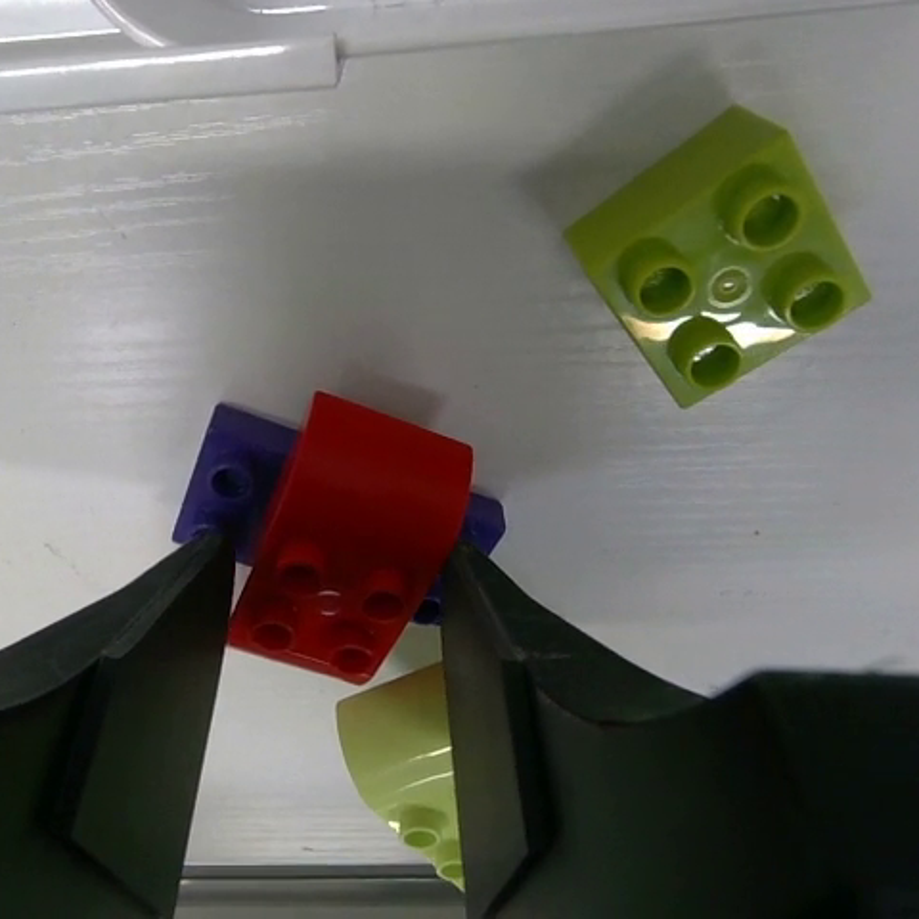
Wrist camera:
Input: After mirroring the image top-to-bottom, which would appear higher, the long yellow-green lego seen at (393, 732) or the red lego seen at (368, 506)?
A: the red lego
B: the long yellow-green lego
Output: B
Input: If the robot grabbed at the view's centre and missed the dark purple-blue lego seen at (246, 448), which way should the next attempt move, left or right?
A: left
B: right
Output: A
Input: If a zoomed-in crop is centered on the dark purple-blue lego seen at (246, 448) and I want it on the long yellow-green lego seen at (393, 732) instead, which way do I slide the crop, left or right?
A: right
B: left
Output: A
